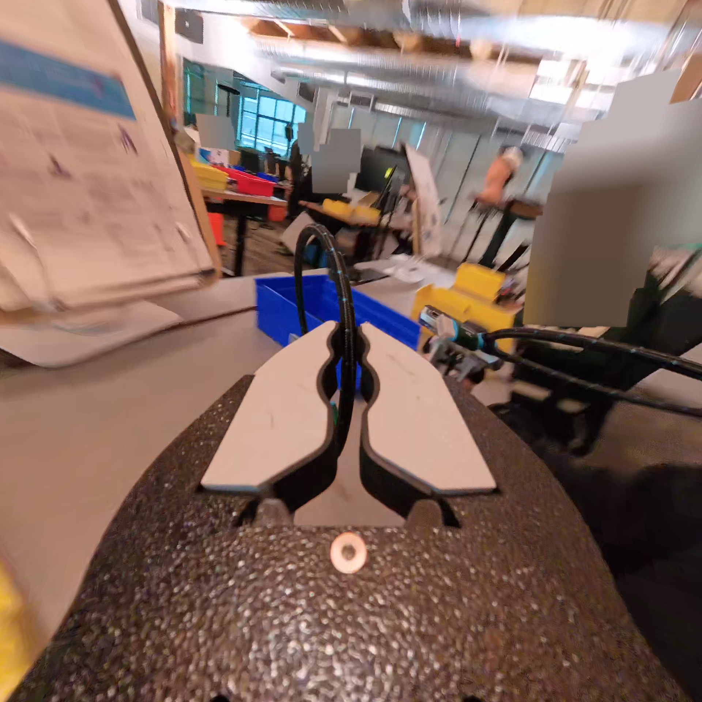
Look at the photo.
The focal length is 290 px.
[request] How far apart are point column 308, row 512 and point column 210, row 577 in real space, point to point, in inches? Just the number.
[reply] 11.9
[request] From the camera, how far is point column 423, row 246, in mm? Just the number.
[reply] 1275
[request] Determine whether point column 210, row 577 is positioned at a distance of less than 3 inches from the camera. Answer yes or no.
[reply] Yes.
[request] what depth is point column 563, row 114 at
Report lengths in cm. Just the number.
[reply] 417.3
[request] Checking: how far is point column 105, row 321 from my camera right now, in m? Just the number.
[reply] 0.487
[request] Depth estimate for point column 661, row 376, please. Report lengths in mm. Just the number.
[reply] 3025
